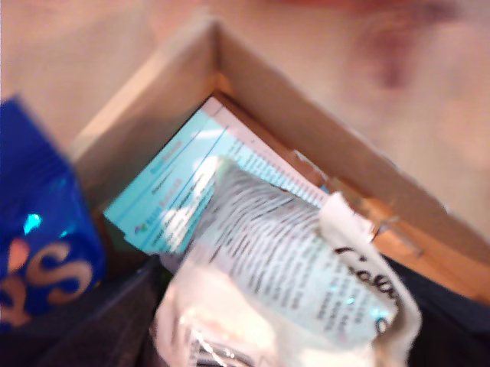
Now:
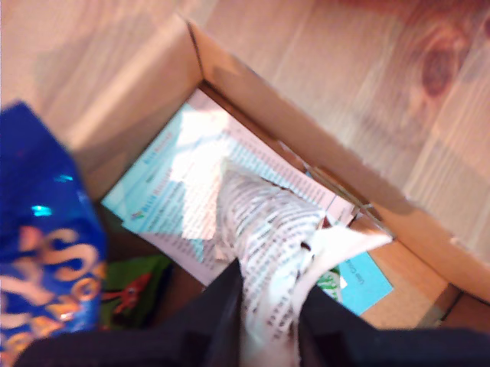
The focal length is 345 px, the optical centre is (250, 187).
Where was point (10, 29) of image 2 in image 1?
out of view
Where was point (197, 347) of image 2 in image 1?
on the gripper
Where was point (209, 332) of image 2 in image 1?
on the gripper
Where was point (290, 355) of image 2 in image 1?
moved
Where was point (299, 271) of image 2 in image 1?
moved
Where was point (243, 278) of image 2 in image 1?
moved
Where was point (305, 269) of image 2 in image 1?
moved
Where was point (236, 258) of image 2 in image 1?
moved
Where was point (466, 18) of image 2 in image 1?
out of view
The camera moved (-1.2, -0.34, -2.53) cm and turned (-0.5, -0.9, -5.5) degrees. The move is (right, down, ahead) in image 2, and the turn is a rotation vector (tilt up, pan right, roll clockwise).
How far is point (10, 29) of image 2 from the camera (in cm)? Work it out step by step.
Match in image 1: out of view, so can't triangulate
Depth ≈ 19.7 cm
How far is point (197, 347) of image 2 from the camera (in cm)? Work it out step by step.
Match in image 1: it moves with the camera, so can't triangulate
Depth ≈ 6.6 cm
